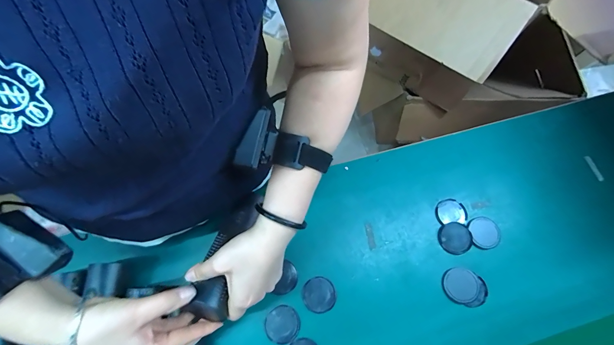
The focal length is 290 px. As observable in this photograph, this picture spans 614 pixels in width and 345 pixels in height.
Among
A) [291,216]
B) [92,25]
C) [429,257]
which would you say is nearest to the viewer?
[92,25]

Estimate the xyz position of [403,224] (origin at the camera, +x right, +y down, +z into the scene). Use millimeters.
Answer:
(162, 87, 487)

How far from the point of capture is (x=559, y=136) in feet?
1.826

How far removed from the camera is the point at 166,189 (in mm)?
268

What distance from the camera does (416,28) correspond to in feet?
2.071

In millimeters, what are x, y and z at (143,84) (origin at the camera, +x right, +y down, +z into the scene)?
(-81, -44, 145)

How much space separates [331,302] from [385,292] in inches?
3.38

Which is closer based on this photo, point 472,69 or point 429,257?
point 429,257

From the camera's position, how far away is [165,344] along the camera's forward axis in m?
0.302

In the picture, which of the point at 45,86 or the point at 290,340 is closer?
the point at 45,86

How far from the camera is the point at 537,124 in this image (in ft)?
1.846

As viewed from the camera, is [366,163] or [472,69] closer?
[366,163]

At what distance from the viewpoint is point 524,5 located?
0.594 meters

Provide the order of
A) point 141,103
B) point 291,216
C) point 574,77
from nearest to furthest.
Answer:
point 141,103 → point 291,216 → point 574,77

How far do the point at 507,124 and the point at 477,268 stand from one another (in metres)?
0.287

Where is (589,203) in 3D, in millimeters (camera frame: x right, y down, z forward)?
(506, 56, 523)

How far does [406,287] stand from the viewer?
457 mm

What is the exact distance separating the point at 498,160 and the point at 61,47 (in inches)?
24.65

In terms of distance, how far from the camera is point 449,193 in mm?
507

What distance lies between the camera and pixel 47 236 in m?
0.266

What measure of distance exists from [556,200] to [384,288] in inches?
14.23

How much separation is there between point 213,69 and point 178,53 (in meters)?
0.021

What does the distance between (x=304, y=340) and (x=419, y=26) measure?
0.646m
